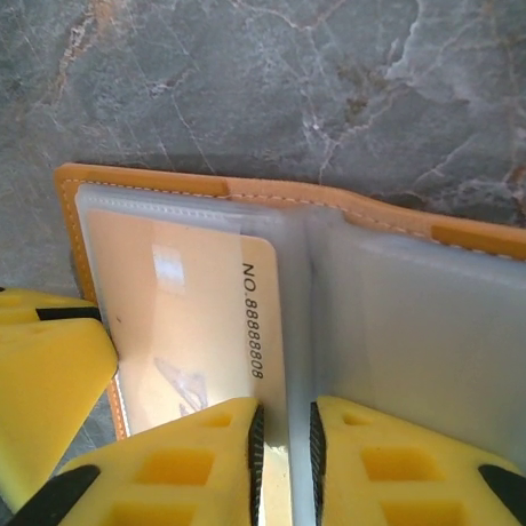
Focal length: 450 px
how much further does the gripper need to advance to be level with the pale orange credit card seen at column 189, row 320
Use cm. 0.9 cm
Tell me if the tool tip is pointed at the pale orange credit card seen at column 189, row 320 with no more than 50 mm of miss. yep
